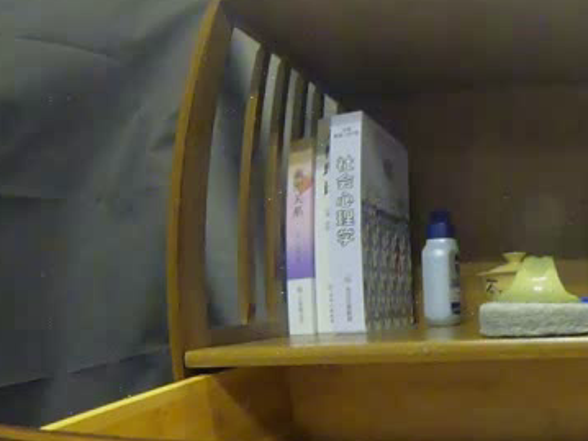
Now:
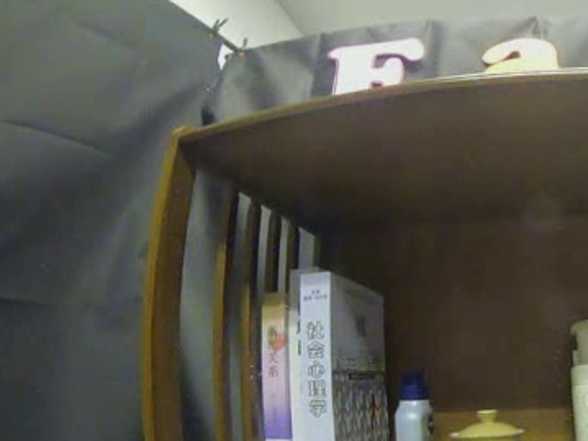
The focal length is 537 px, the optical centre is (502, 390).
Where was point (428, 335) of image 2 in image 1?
[453, 192]
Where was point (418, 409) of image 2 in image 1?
[445, 246]
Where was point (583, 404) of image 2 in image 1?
out of view
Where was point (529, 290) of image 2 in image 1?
[555, 141]
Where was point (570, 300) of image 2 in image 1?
out of view
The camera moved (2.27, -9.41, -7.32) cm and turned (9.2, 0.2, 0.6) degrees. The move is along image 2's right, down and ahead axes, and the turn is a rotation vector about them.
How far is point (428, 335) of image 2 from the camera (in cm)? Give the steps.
In image 1: (453, 192)
Lens distortion: too large to triangulate
Estimated depth ~ 70.5 cm
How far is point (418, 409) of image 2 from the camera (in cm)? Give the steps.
In image 1: (445, 246)
Lens distortion: too large to triangulate
Estimated depth ~ 57.2 cm
